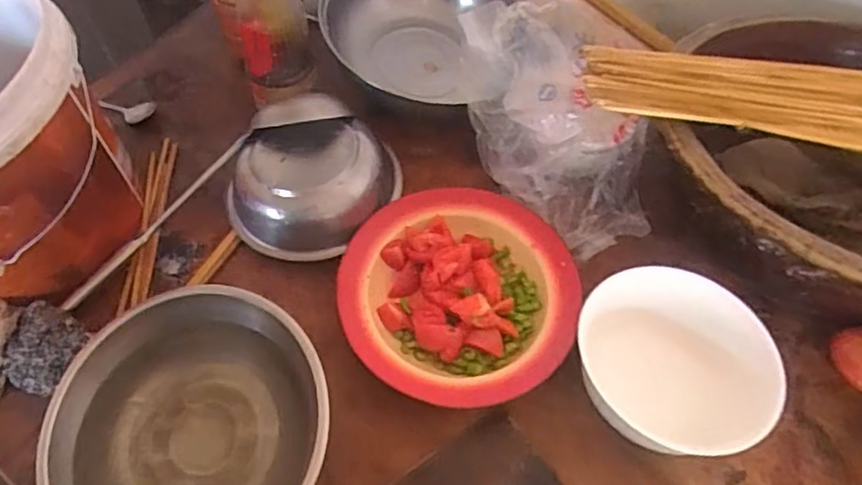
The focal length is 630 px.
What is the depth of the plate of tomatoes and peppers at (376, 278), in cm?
60.1
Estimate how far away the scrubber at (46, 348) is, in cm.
59.9
